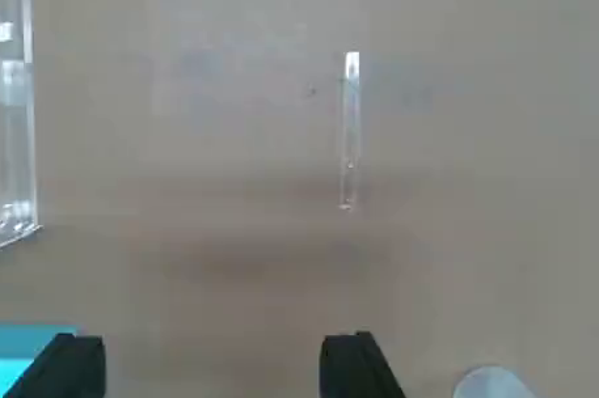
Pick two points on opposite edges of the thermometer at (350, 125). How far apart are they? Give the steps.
True size ≈ 17.6 cm
Edge pixels: (348, 211), (352, 51)
Size in the image = sqrt((352 - 348)^2 + (211 - 51)^2) = 160 px
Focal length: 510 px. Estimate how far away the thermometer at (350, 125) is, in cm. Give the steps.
Distance from the camera = focal length * true size / size in the image = 510 * 17.6 / 160 = 56.1 cm
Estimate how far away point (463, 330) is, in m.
0.600
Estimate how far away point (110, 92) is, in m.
0.555
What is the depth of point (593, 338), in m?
0.600
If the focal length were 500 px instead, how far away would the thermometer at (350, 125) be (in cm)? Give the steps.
Distance from the camera = focal length * true size / size in the image = 500 * 17.6 / 160 = 55.0 cm
